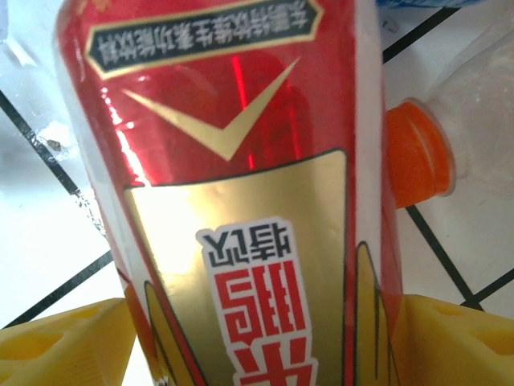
Counting pixel columns from the left edge, does the orange cap at (418, 156) sit in a higher-numbered column than the red-and-gold labelled bottle at (241, 201)? -> Yes.
In an unmirrored copy of the camera image, which side of the red-and-gold labelled bottle at (241, 201) would the orange cap at (418, 156) appear on: left or right? -> Right.
